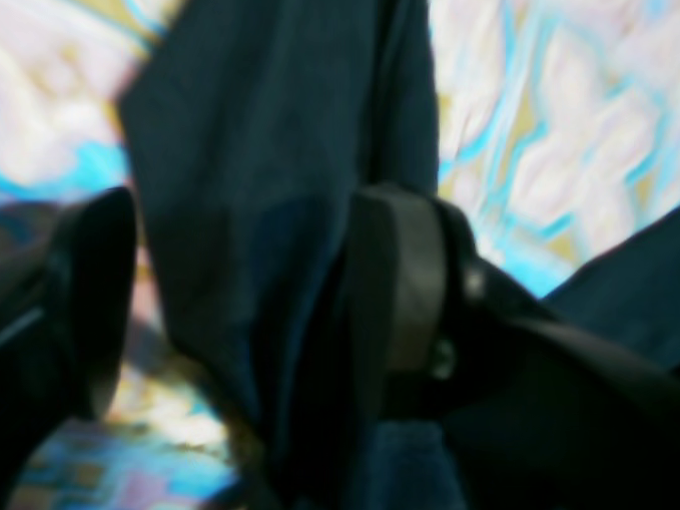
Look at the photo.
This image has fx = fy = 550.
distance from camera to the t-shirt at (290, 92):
6 in
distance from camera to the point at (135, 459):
5 in
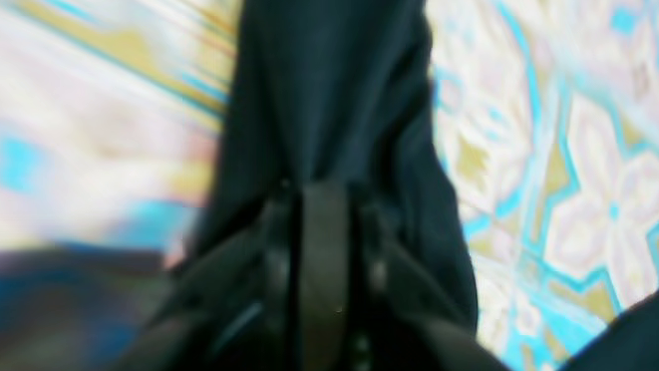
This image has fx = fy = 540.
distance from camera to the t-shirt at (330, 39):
6 in
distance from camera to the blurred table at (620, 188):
10 in
